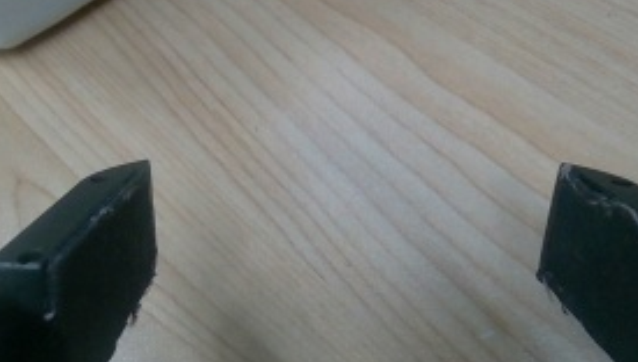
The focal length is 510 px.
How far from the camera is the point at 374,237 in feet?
0.418

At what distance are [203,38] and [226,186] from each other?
6.0 cm

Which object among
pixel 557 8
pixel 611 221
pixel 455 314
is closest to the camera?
pixel 611 221

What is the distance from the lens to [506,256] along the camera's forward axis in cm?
12.4

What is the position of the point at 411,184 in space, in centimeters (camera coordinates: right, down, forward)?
(2.4, 0.1, 13.5)

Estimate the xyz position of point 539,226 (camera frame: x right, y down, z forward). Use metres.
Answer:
(0.055, 0.011, 0.128)

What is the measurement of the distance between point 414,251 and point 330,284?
0.022 meters

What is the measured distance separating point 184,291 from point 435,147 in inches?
3.01

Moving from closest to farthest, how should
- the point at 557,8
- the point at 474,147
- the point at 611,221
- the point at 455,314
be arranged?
the point at 611,221 → the point at 455,314 → the point at 474,147 → the point at 557,8

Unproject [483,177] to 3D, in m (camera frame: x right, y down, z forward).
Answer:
(0.043, -0.001, 0.135)

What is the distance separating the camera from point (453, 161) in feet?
0.453

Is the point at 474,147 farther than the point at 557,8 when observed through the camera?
No

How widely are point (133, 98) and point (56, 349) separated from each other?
0.104 metres

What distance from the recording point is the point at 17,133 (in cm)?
14.9

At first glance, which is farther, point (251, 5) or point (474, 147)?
point (251, 5)

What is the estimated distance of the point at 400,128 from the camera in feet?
0.473

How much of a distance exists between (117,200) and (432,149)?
89mm

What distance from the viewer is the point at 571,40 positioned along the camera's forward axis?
0.524 ft

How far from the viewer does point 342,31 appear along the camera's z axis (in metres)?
0.165

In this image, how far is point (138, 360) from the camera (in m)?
0.113

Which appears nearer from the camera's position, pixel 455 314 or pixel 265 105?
pixel 455 314

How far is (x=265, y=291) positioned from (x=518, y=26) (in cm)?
11.6

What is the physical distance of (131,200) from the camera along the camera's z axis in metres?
0.084
